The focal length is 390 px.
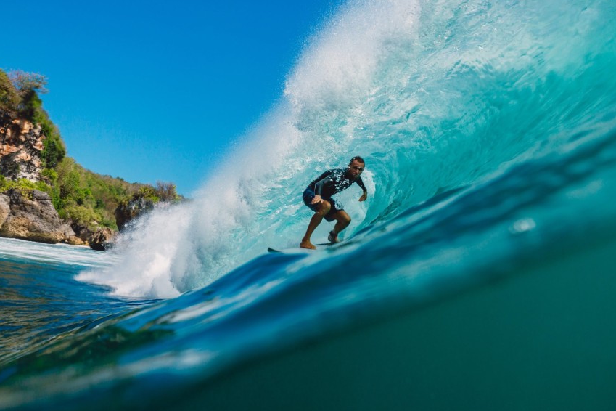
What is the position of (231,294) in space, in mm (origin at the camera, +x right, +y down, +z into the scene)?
(-484, 564, 2500)

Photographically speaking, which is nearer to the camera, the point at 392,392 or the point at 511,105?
the point at 392,392

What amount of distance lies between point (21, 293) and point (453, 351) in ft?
17.1

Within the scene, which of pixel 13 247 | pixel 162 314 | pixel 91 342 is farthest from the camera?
pixel 13 247

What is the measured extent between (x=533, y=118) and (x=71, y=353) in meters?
4.15

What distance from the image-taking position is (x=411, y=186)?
209 inches

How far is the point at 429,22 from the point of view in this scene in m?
5.73

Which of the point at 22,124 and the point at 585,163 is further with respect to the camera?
the point at 22,124

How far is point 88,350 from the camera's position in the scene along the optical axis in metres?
1.90

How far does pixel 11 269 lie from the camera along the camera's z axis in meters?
7.43

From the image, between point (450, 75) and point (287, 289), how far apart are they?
4282mm

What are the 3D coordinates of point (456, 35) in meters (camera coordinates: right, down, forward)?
(2.02, -2.31, 5.34)

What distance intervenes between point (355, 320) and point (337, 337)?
0.38 ft

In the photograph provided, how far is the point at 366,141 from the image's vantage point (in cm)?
619

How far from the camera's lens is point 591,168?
1.78m

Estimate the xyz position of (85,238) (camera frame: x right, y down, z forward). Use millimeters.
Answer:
(-18843, 2797, 33265)

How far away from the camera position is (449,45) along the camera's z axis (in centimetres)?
539

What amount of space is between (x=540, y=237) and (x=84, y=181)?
160 ft

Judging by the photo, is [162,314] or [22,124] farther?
[22,124]

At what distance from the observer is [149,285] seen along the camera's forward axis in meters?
8.38

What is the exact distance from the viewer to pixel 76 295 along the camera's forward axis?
5.72 meters

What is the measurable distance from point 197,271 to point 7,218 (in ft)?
69.6

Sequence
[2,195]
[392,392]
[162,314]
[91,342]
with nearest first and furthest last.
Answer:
[392,392]
[91,342]
[162,314]
[2,195]
